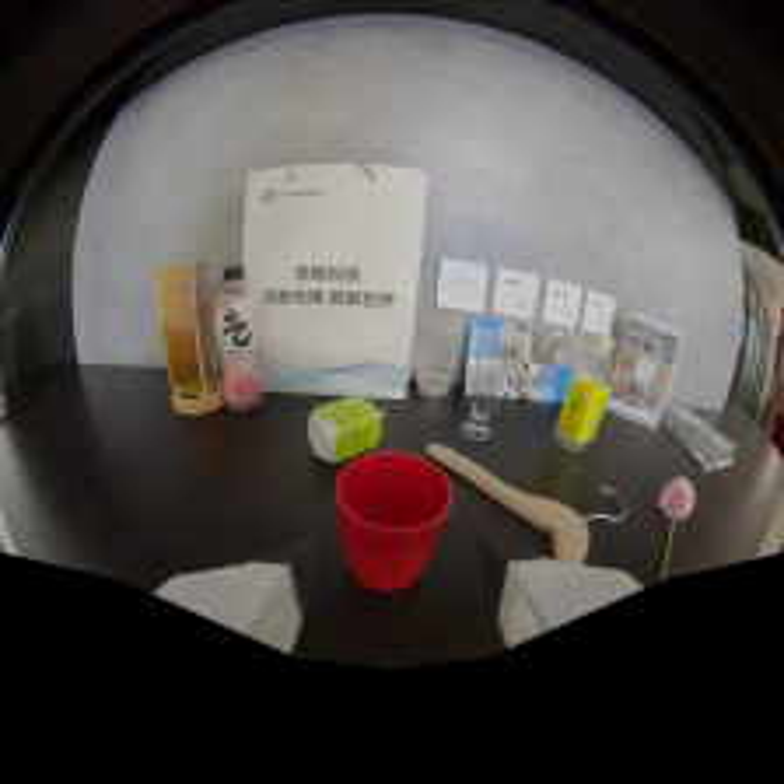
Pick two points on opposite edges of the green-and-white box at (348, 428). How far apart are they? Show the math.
Physical size ≈ 8.4 cm
Edge pixels: (309, 440), (379, 420)
Size in the image = √((379 - 309)² + (440 - 420)²) = 73 px
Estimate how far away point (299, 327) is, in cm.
43.0
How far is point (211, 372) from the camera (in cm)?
40.7
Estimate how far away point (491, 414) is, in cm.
47.5
